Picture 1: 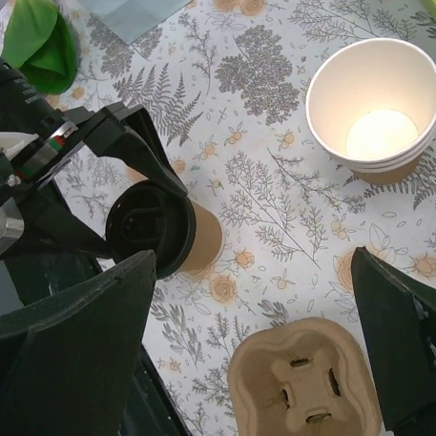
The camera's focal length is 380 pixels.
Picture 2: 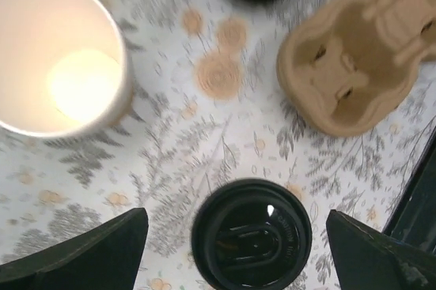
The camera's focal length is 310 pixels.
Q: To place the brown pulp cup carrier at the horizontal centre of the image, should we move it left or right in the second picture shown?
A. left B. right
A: A
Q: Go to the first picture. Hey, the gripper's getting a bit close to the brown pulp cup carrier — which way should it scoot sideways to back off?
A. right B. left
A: B
